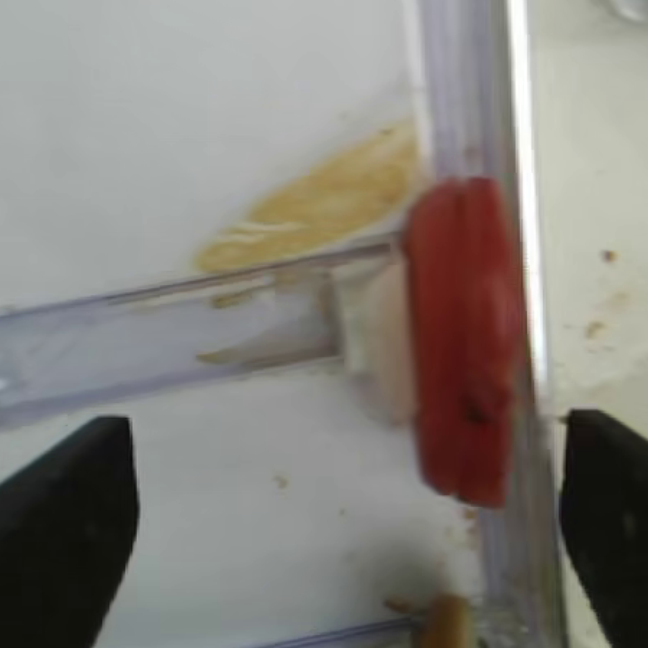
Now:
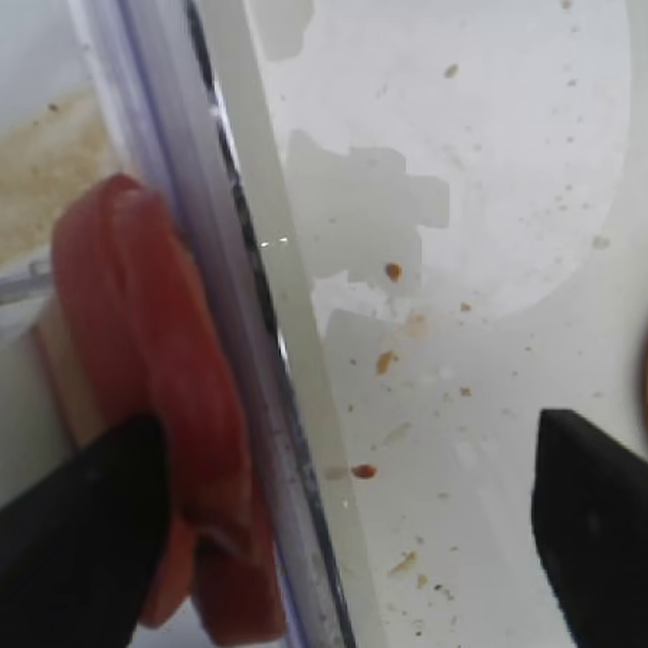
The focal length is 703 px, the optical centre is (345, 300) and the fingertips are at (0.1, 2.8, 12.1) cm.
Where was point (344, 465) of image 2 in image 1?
[553, 411]
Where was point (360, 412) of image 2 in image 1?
[570, 368]
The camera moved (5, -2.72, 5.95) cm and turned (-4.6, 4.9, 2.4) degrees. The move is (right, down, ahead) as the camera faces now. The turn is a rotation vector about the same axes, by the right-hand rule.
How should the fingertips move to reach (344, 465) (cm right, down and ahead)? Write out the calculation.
Same point in image 1: (553, 411)
Lens distortion: small
Without the rotation = (553, 411) rotated by (4.6, -4.9, -2.4) degrees = (491, 345)
Parallax in x = 491 − 344 = 147 px
Pixels from centre = 491 − 345 = 146 px
Depth = (focal length × move right − pixels from centre × move ahead) / parallax = (703 × 5 − 146 × 5.95) / 147 = (3515 − 868.7) / 147 = 2646.3 / 147 = 18.0 cm
Right of the camera = (x − centre x) × depth / focal length = (344 − 345) × 18.0 / 703 = 0.0 cm
Down from the camera = (y − centre y) × depth / focal length = (465 − 300) × 18.0 / 703 = 4.2 cm
Offset = (right, down, depth) − fingertips = (0.0, 4.2, 18.0) − (0.1, 2.8, 12.1) = (-0.1, 1.4, 5.9) cm
If I closed now, would that point be between the fingertips? no
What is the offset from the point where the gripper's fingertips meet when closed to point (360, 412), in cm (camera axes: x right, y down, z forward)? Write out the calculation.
Same point in image 1: (570, 368)
Lens distortion: small
Without the rotation = (570, 368) rotated by (4.6, -4.9, -2.4) degrees = (506, 302)
Parallax in x = 506 − 360 = 146 px
Pixels from centre = 506 − 345 = 161 px
Depth = (focal length × move right − pixels from centre × move ahead) / parallax = (703 × 5 − 161 × 5.95) / 146 = (3515 − 957.95) / 146 = 2557.05 / 146 = 17.5 cm
Right of the camera = (x − centre x) × depth / focal length = (360 − 345) × 17.5 / 703 = 0.4 cm
Down from the camera = (y − centre y) × depth / focal length = (412 − 300) × 17.5 / 703 = 2.8 cm
Offset = (right, down, depth) − fingertips = (0.4, 2.8, 17.5) − (0.1, 2.8, 12.1) = (0.3, 0.0, 5.4) cm
If I closed now, would that point be between the fingertips? no
